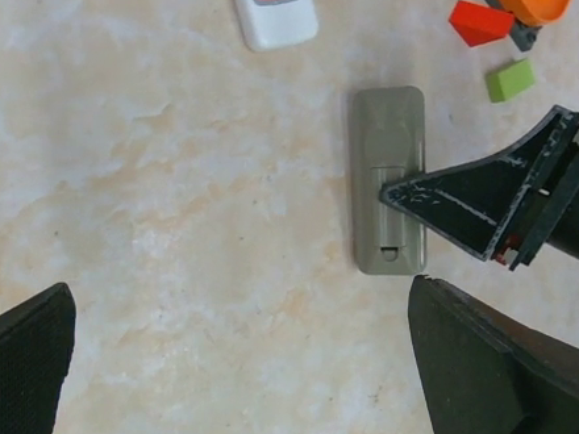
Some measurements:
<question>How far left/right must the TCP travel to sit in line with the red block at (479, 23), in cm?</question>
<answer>right 19.1</answer>
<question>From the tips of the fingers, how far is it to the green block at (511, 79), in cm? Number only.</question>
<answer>44.7</answer>
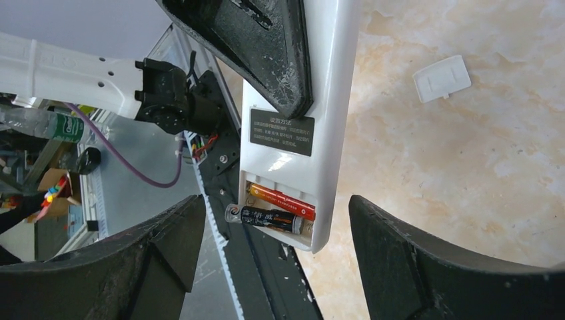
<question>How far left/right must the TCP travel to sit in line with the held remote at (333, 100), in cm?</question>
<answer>right 2.4</answer>
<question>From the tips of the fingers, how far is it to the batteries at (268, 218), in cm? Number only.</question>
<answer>0.9</answer>
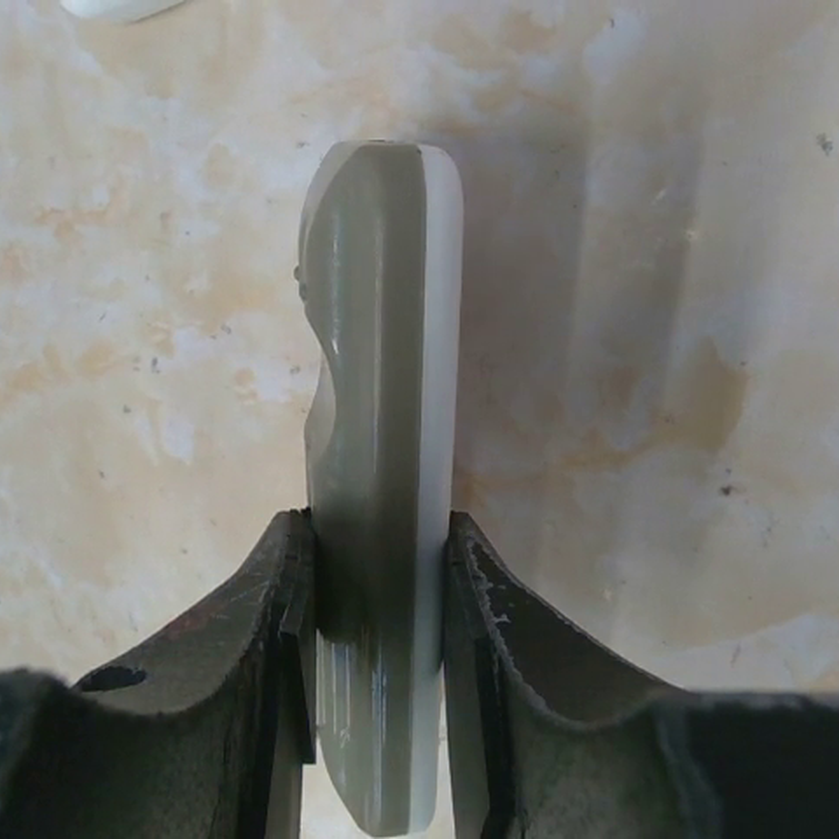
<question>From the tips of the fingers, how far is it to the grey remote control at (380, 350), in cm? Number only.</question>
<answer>4.6</answer>
